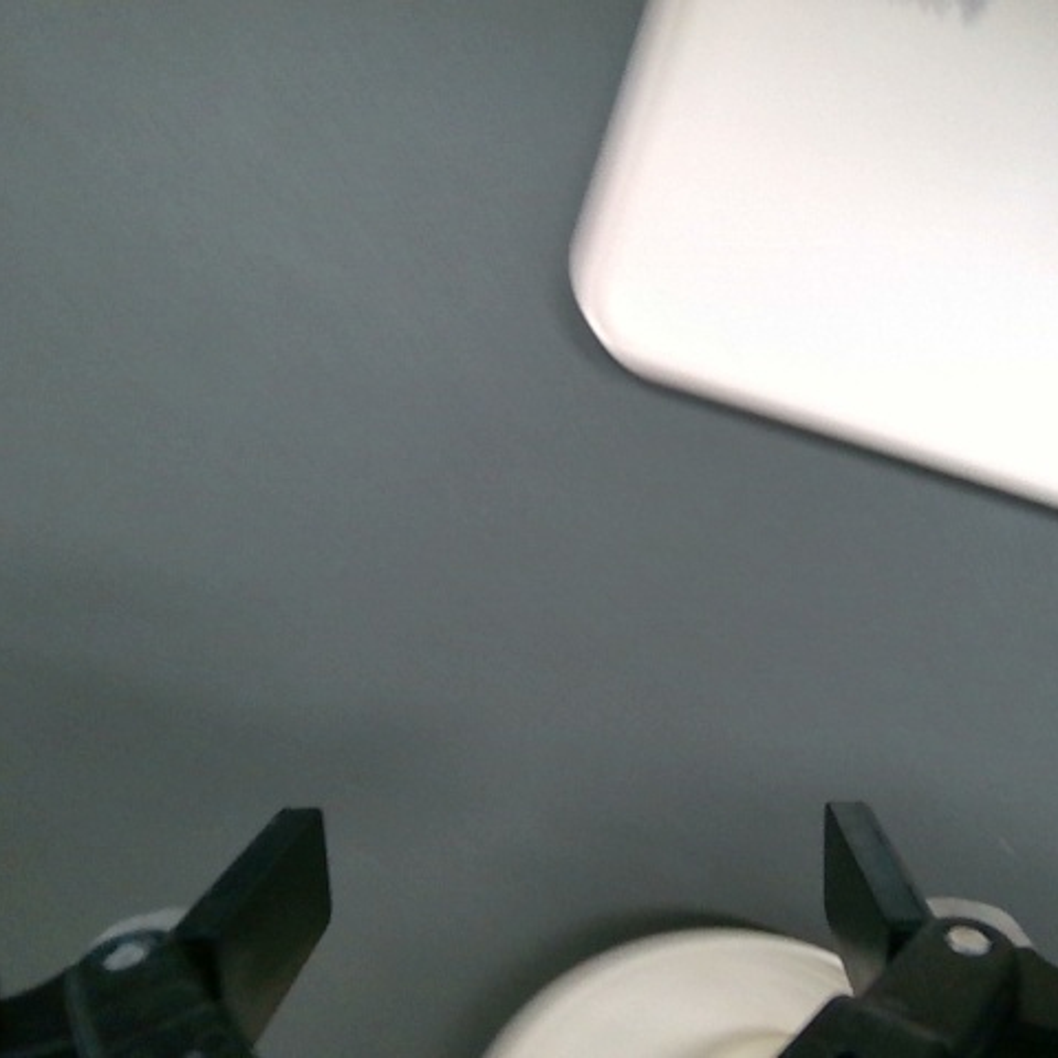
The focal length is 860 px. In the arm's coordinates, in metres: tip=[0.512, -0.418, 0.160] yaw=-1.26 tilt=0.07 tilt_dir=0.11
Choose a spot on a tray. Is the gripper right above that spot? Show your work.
Tray: at (913, 199)
Going straight down, the gripper lands at: (601, 691)
Offset right in the image ≈ 0.121 m
Offset up in the image ≈ 0.185 m
Image right, in the arm's axes = (cos(yaw), sin(yaw)) = (cos(-1.26), sin(-1.26)) = (0.306, -0.952)
Image up, in the arm's axes = (-sin(yaw), cos(yaw)) = (0.952, 0.306)
Move = offset right * image right + offset up * image up = 0.121 * (0.306, -0.952) + 0.185 * (0.952, 0.306) = (0.213, -0.059) m
Target = tip + move = (0.512, -0.418) + (0.213, -0.059) = (0.725, -0.477) m
Length of the move = sqrt(0.213^2 + (-0.059)^2) = 0.221 m
Lined up (within 0.02 m)? 0.221 >= 0.02, so no
